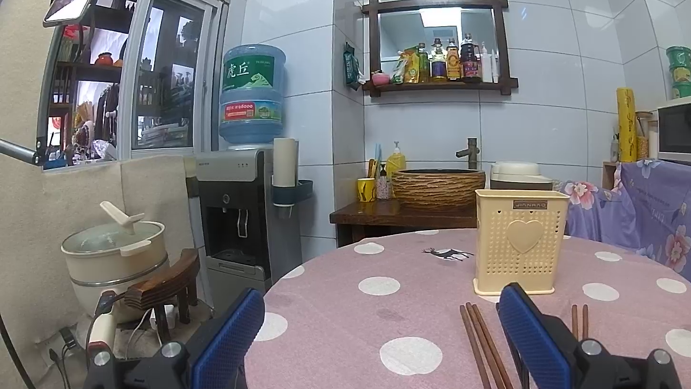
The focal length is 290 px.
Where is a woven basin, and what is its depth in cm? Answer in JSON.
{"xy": [416, 188], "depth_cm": 105.1}
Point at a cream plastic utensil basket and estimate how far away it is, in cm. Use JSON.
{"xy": [519, 224], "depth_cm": 38.3}
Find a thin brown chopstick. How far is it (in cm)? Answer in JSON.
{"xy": [464, 315], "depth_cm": 35.7}
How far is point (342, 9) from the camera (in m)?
1.12
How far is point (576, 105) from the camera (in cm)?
119.6
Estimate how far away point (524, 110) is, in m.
1.28
